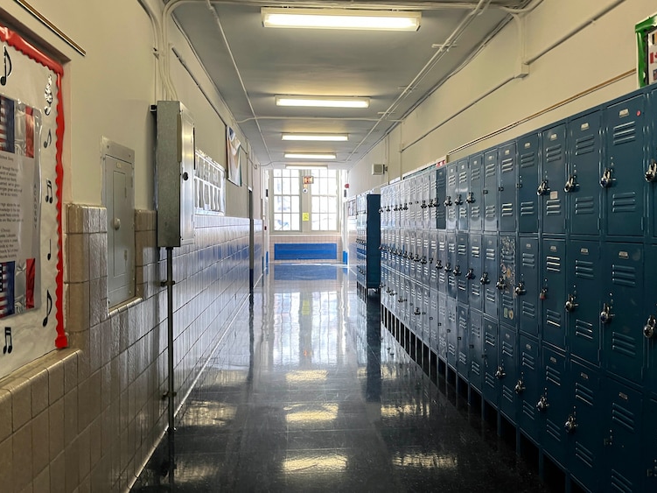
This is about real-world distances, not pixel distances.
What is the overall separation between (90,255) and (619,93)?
9.90ft

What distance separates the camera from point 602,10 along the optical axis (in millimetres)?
3128

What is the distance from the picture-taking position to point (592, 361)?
2.52 metres

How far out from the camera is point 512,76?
4.35 meters

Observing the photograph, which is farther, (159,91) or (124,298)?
(159,91)

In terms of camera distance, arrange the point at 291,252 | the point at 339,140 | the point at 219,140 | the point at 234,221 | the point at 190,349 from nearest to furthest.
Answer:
1. the point at 190,349
2. the point at 219,140
3. the point at 234,221
4. the point at 339,140
5. the point at 291,252

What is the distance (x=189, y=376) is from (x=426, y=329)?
8.40 feet

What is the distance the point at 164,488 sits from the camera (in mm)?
2924

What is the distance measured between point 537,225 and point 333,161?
12092mm

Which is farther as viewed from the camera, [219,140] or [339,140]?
[339,140]

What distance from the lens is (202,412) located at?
4141mm

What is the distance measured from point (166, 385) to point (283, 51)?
11.7 feet

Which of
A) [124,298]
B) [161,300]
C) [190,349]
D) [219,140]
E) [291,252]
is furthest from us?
[291,252]

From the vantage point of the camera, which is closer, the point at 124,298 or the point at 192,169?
the point at 124,298

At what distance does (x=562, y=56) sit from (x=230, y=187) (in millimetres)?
5681

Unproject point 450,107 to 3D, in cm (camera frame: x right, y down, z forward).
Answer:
(148, -168, 615)

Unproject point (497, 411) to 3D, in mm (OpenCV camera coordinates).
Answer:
(1239, 1207, 3743)

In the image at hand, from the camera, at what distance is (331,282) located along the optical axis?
1326 cm

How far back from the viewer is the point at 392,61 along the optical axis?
5739 millimetres

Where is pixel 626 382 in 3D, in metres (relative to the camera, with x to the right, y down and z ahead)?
(1.32, 0.60, 2.26)

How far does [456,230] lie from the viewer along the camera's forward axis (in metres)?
4.59

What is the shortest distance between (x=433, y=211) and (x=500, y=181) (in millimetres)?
1681

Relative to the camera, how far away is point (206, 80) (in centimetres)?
604
